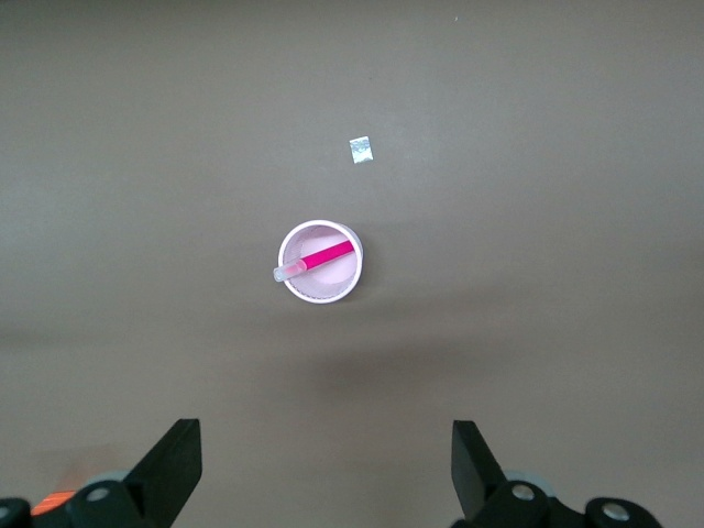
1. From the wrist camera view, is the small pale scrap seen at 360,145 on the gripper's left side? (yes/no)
No
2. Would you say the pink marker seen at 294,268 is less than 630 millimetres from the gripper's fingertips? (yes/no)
Yes
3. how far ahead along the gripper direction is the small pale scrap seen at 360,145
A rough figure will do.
Roughly 38 centimetres
